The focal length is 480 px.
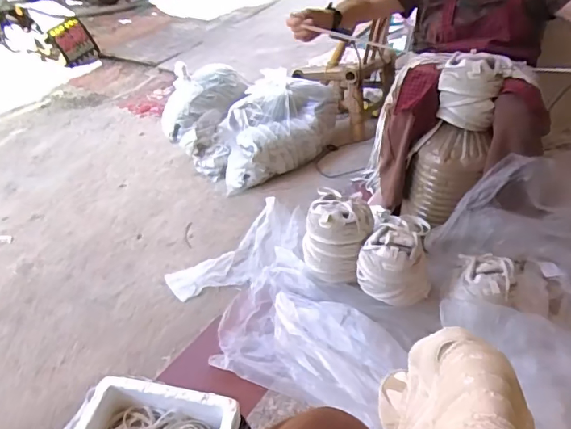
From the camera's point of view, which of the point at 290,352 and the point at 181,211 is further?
the point at 181,211

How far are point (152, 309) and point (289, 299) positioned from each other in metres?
0.42

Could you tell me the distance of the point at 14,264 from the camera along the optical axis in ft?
4.66

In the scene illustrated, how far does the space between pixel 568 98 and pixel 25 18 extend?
234.4 centimetres

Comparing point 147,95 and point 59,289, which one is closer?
point 59,289

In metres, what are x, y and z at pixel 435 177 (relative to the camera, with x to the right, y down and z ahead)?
(0.372, -0.092, 1.202)

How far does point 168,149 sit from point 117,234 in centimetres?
51.5

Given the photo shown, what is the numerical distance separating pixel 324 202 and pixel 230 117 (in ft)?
2.23

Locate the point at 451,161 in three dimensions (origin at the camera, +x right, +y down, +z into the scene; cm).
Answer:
(39.5, -12.5, 115.4)

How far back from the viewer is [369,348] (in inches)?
37.05

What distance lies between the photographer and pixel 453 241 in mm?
1139

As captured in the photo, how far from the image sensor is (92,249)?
4.721 ft

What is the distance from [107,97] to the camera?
7.442ft

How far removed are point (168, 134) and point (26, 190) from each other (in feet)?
1.88

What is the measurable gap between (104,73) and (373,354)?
209.5cm

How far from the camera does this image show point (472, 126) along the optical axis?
112.9 cm

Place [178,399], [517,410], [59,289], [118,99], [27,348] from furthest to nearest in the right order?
1. [118,99]
2. [59,289]
3. [27,348]
4. [178,399]
5. [517,410]

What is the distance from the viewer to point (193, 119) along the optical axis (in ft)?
5.47

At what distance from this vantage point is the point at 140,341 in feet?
3.77

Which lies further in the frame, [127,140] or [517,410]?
[127,140]

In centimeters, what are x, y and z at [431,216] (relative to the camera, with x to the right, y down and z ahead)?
(37.6, 0.6, 124.8)

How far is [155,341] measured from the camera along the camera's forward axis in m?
1.15

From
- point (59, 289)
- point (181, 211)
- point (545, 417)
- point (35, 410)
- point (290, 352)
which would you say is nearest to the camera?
point (545, 417)
